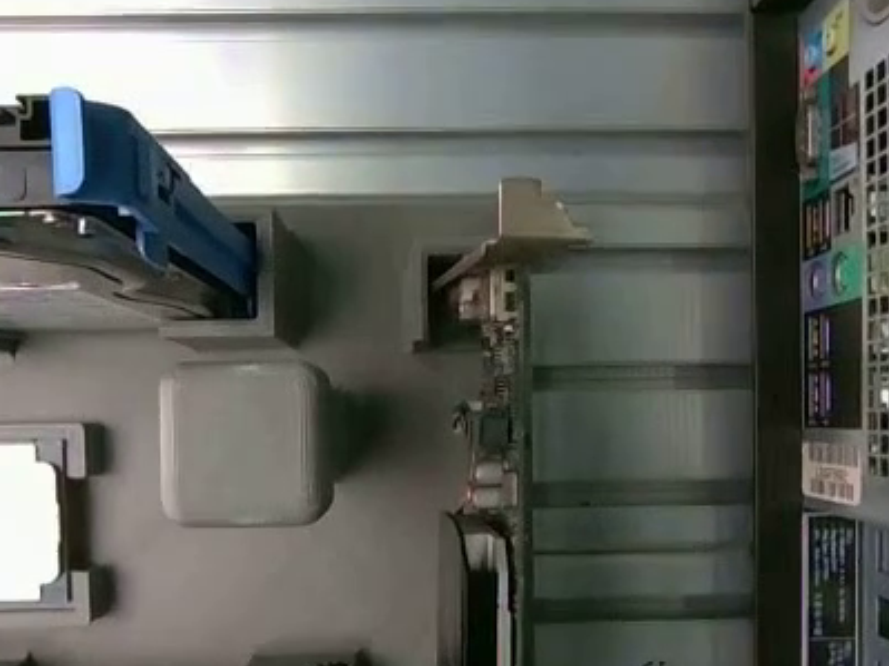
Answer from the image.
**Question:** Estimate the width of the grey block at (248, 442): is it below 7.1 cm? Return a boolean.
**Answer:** true

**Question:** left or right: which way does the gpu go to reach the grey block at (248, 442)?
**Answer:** left

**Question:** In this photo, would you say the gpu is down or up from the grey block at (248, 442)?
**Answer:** down

